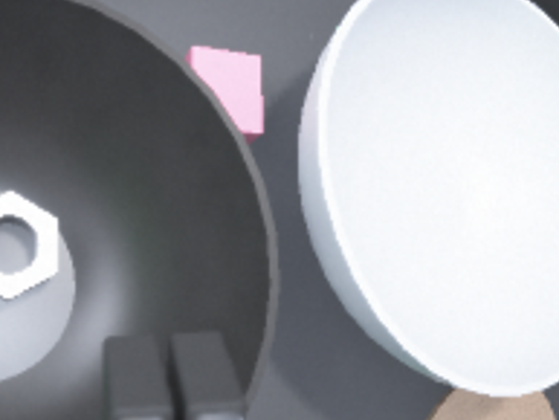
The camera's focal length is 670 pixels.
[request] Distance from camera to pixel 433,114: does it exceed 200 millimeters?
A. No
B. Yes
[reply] B
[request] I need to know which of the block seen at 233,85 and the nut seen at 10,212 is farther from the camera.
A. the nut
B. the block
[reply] B
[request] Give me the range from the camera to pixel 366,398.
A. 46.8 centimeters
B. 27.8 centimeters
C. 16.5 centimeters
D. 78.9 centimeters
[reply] B
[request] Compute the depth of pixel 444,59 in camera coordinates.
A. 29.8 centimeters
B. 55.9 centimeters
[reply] A
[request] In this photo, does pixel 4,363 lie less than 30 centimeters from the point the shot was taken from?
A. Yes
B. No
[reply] A
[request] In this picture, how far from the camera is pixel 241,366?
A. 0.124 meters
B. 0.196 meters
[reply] B
